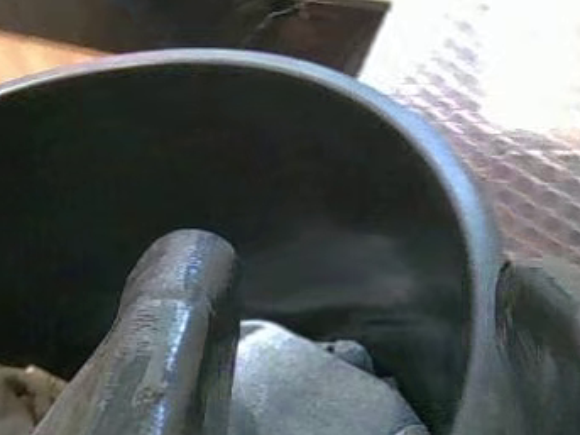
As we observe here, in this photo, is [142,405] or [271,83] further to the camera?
[271,83]

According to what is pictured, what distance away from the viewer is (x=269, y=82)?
0.881ft

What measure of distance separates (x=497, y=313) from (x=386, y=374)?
0.219 meters

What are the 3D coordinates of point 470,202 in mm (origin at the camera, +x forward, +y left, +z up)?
(186, -50, 4)

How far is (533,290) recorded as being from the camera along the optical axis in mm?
87

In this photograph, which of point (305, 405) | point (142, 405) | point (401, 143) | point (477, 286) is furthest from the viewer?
point (305, 405)

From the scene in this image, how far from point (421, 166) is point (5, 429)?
0.832 feet

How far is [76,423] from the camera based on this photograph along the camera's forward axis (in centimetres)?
6.2

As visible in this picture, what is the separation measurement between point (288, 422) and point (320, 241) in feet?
0.290

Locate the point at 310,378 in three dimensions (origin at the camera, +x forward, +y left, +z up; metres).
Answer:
(0.332, -0.011, -0.077)

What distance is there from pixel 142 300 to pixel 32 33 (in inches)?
28.01

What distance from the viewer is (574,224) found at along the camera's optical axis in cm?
24.1

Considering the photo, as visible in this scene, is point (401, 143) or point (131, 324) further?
point (401, 143)

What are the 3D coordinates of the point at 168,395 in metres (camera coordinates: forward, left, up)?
(0.063, 0.011, -0.016)

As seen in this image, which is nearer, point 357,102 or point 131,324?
point 131,324

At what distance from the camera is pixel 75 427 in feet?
0.203

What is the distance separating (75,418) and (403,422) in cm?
24.7

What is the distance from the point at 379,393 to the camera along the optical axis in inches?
12.05

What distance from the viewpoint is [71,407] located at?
0.212 ft

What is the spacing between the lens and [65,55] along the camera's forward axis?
2.324 feet

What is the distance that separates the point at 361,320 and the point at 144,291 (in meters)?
0.257

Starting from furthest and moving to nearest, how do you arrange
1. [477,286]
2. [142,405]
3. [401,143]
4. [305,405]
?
[305,405] → [401,143] → [477,286] → [142,405]

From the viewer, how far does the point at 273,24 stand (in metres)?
0.507
